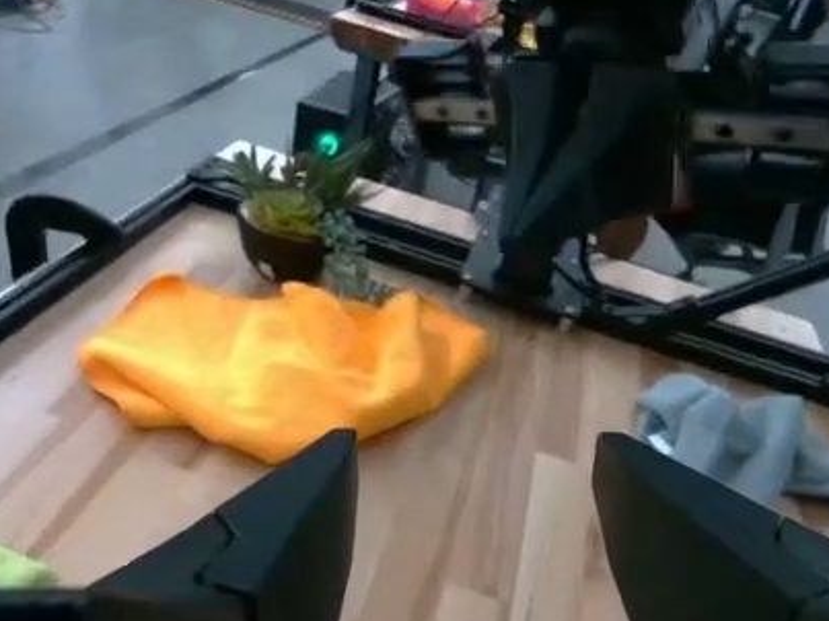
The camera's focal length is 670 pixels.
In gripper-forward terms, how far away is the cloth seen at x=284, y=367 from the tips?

Around 372 mm

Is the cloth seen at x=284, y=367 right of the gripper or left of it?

Left

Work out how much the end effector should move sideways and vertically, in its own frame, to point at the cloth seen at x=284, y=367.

Left by 120 mm, down by 129 mm

